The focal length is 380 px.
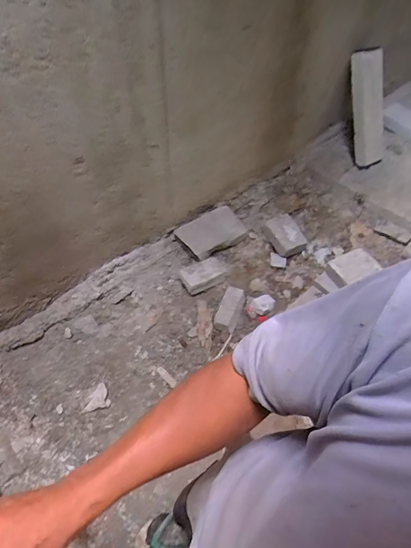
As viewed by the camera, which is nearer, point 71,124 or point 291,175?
point 71,124

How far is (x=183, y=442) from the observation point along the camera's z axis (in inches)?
15.28

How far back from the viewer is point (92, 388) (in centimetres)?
142.3

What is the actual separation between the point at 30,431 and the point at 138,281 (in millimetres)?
684

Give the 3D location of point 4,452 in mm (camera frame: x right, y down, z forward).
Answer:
(-675, 600, 1274)

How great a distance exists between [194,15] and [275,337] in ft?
4.254

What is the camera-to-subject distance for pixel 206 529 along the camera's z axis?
41.3 centimetres

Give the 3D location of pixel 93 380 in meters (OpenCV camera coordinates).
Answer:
(-0.423, 0.402, 1.433)

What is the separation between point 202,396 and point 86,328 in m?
1.258

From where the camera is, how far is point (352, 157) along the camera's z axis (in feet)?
7.173

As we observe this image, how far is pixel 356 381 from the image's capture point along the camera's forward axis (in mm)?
240

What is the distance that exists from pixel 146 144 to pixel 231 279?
2.367ft

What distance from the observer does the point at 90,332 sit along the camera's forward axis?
1.552 meters

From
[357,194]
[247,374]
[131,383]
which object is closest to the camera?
[247,374]

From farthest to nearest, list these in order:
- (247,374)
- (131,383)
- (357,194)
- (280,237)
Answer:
1. (357,194)
2. (280,237)
3. (131,383)
4. (247,374)

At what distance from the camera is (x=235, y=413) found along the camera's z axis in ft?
1.282

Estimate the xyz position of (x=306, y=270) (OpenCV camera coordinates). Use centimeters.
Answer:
(47.9, -1.4, 179.8)

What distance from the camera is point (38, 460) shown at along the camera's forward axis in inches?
49.65

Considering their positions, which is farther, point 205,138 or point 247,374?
point 205,138

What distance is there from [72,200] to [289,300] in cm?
99.8

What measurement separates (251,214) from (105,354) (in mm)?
989

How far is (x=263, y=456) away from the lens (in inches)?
16.36

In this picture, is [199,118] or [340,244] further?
[340,244]
